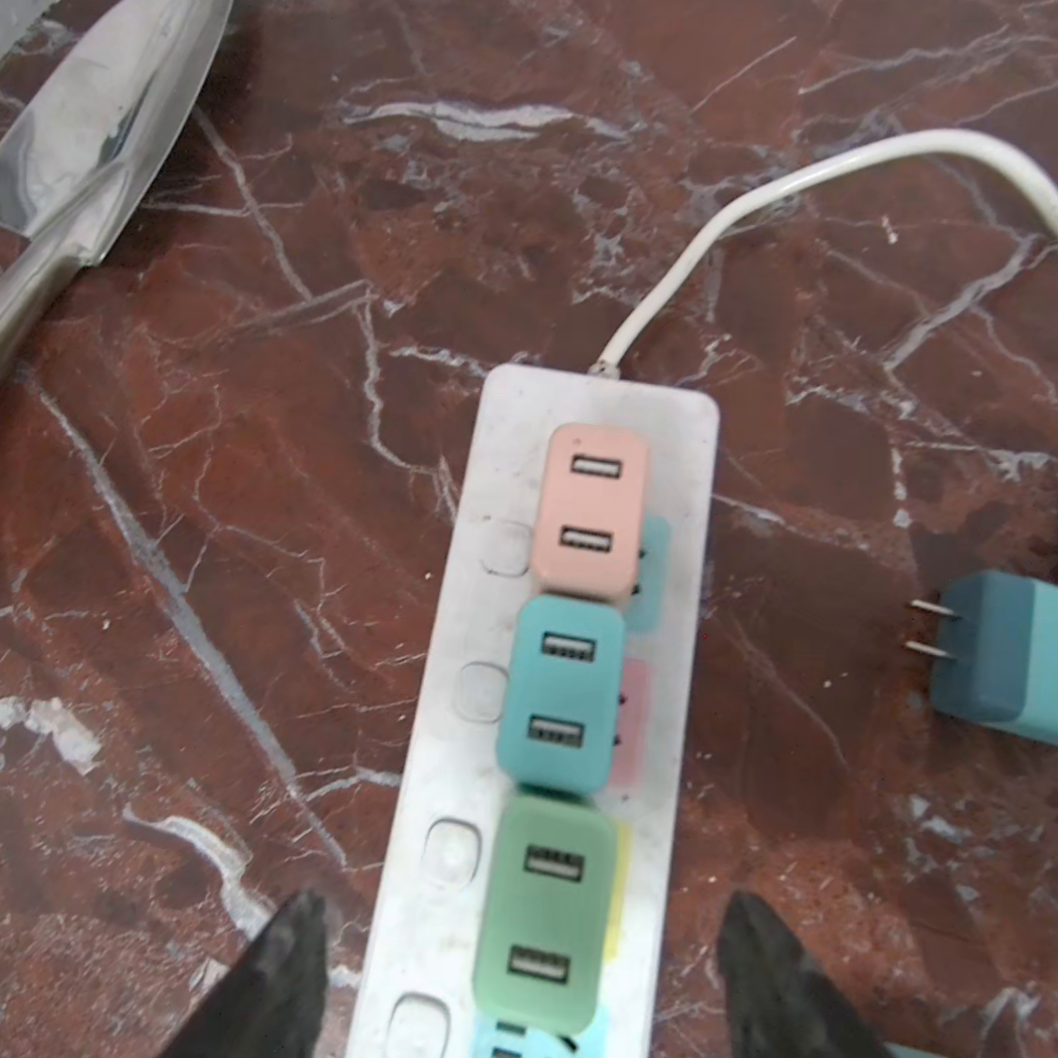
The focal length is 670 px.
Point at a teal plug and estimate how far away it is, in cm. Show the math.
Location: (563, 692)
Opposite edges: (507, 686), (618, 704)
Size in pixels = sqrt((618 - 507)^2 + (704 - 686)^2) = 112 px
True size ≈ 2.6 cm
Depth = focal length * true size / size in pixels = 670 * 2.6 / 112 = 15.6 cm
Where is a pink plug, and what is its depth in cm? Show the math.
Location: (592, 514)
Opposite edges: (579, 596), (603, 424)
Size in pixels = sqrt((603 - 579)^2 + (596 - 424)^2) = 174 px
True size ≈ 4.2 cm
Depth = focal length * true size / size in pixels = 670 * 4.2 / 174 = 16.2 cm
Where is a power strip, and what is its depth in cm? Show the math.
Location: (443, 763)
Opposite edges: (409, 745), (679, 787)
Size in pixels = sqrt((679 - 409)^2 + (787 - 745)^2) = 273 px
True size ≈ 7.8 cm
Depth = focal length * true size / size in pixels = 670 * 7.8 / 273 = 19.1 cm
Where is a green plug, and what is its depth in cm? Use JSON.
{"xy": [543, 918], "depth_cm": 14.2}
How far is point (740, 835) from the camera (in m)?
0.21
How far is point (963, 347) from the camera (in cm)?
25.3
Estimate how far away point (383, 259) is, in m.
0.28
